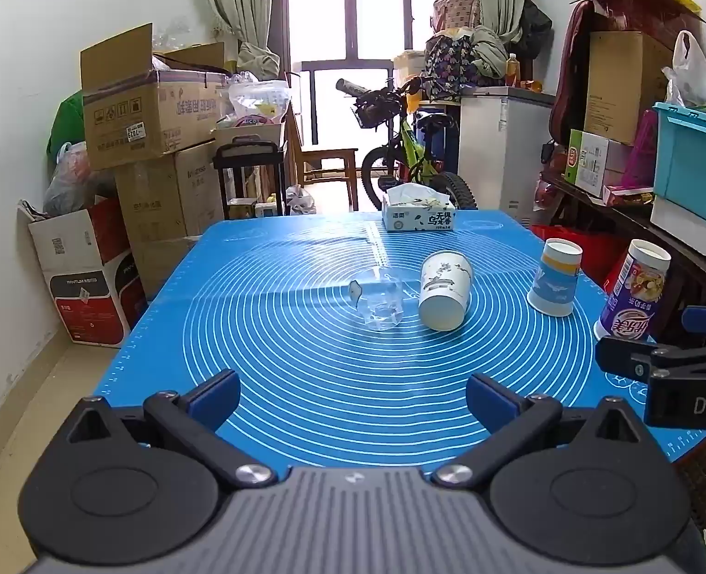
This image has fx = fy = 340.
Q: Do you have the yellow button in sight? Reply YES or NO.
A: NO
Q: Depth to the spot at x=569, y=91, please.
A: 38.1 in
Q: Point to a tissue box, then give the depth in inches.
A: x=418, y=214, 23.8 in
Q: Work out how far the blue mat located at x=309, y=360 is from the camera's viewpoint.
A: 12.9 in
